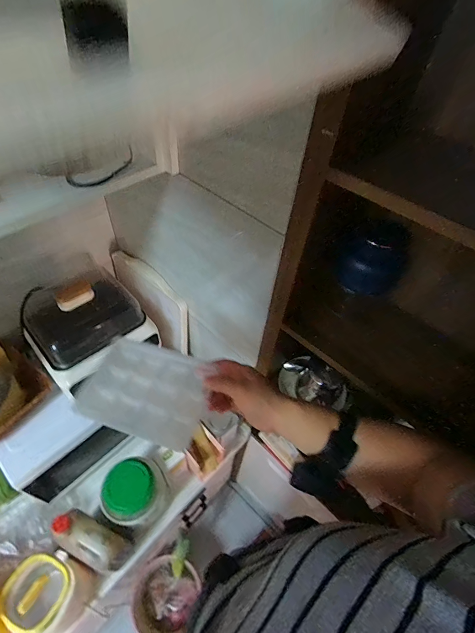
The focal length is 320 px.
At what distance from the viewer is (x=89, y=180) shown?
527mm

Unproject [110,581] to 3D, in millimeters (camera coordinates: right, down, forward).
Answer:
(-332, 692, 841)

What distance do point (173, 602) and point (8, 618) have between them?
866 mm

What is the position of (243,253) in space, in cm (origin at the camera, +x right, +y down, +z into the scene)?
(1.1, -11.7, 59.6)

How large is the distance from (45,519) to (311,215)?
3.189 feet

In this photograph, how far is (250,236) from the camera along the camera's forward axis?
0.555 metres

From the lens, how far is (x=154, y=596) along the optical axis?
132.4cm

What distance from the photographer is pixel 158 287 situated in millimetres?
917

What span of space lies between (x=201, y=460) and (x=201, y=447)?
3.4cm

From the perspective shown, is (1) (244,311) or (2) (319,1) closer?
(2) (319,1)

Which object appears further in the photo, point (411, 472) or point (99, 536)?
point (99, 536)

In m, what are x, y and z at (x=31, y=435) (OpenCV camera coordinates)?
(-0.515, 0.296, 0.805)

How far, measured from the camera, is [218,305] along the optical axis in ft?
2.564

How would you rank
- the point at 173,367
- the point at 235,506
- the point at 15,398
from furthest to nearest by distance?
the point at 235,506
the point at 15,398
the point at 173,367

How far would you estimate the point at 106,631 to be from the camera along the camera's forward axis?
1386mm

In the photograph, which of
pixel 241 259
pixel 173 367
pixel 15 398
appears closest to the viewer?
pixel 173 367

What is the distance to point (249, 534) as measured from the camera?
1.658 m

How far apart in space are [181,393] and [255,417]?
11.5 centimetres

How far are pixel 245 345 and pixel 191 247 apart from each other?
0.267m

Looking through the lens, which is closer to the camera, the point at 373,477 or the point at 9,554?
the point at 373,477

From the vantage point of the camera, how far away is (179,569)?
136.8 cm

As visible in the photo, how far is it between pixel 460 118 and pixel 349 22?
15.0 centimetres

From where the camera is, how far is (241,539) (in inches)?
64.71
